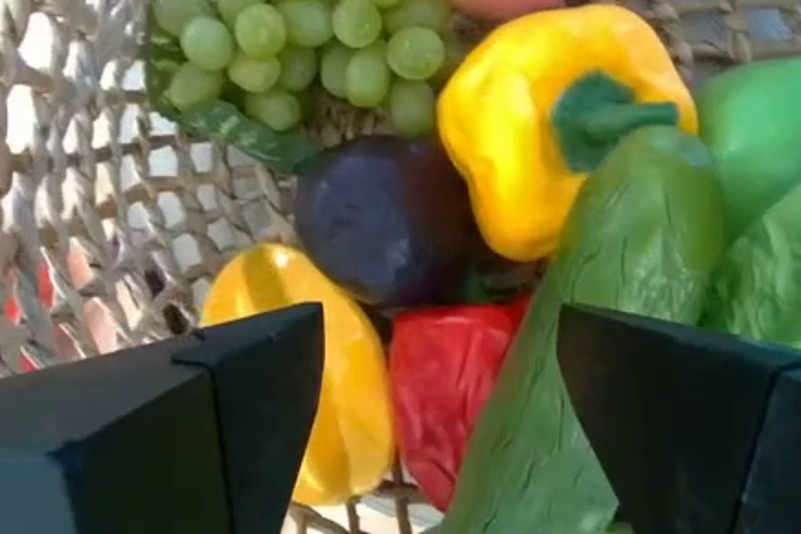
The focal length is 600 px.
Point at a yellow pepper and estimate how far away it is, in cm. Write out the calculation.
Location: (566, 81)
Opposite edges: (469, 187), (653, 32)
Span in the image = sqrt((653 - 469)^2 + (187 - 32)^2) = 241 px
Real span: about 6.9 cm
Depth = focal length * real span / span in the image = 600 * 6.9 / 241 = 17.2 cm
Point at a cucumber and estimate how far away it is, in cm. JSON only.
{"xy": [660, 255], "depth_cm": 13.9}
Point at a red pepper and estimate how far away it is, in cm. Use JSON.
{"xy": [451, 340], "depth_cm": 17.5}
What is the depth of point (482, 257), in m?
0.197
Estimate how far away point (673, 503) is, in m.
0.086
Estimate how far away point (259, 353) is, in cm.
7.9
